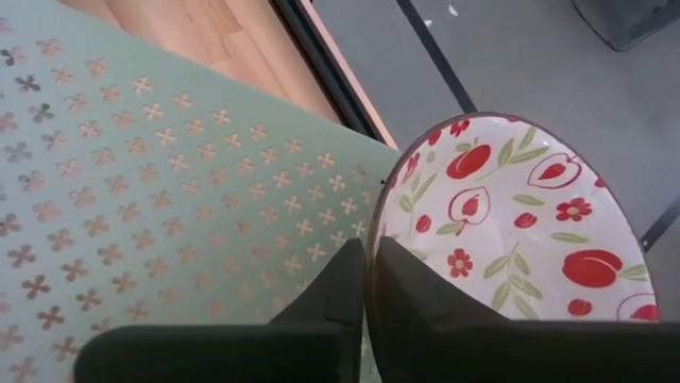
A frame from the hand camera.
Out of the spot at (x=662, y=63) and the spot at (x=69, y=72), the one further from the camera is the spot at (x=662, y=63).
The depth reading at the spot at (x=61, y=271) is 11.7 centimeters.
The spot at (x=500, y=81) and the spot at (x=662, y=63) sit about 139.4 centimeters from each other.
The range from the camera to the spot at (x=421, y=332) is 6.4 centimeters.
